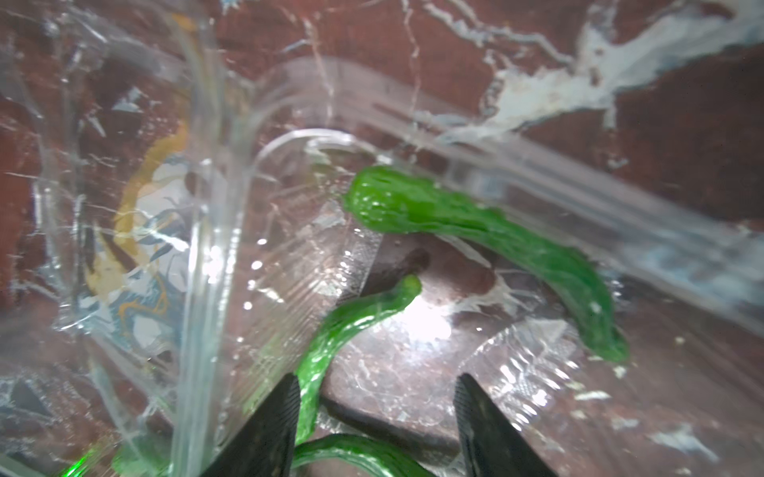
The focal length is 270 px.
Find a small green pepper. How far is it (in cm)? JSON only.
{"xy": [396, 202], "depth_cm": 9.4}
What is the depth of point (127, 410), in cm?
18.8
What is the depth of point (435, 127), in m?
0.089
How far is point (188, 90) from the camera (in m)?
0.103
